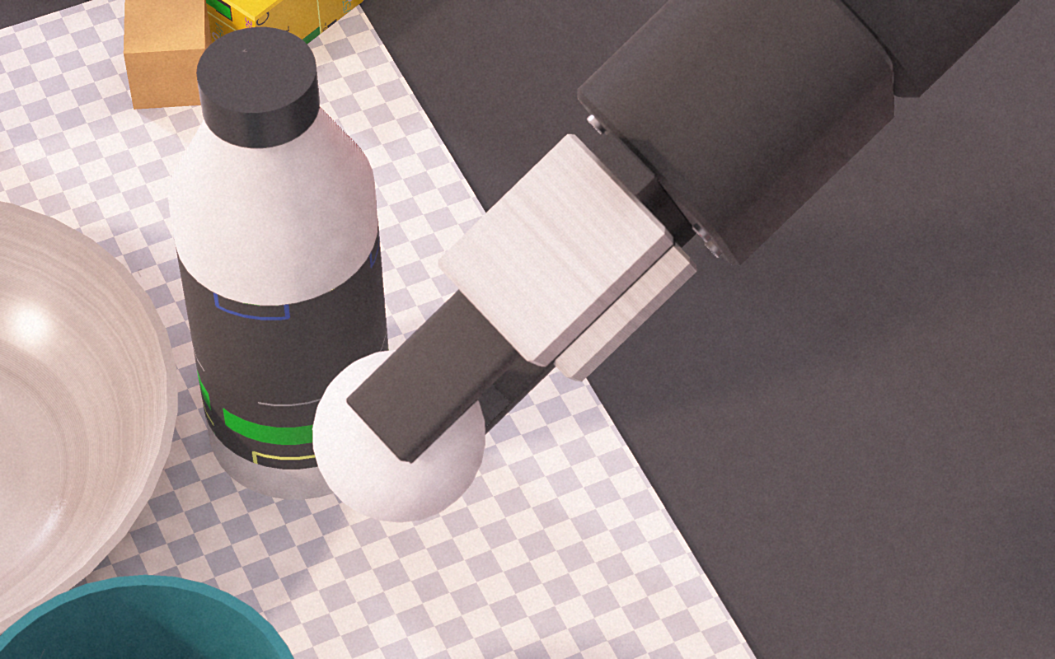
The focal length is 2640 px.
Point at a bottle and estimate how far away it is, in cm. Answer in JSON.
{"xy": [274, 257], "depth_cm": 67.7}
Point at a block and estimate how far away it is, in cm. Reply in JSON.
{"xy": [164, 51], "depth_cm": 83.6}
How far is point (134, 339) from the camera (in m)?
0.760
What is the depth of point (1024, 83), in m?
0.862
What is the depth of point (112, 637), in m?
0.664
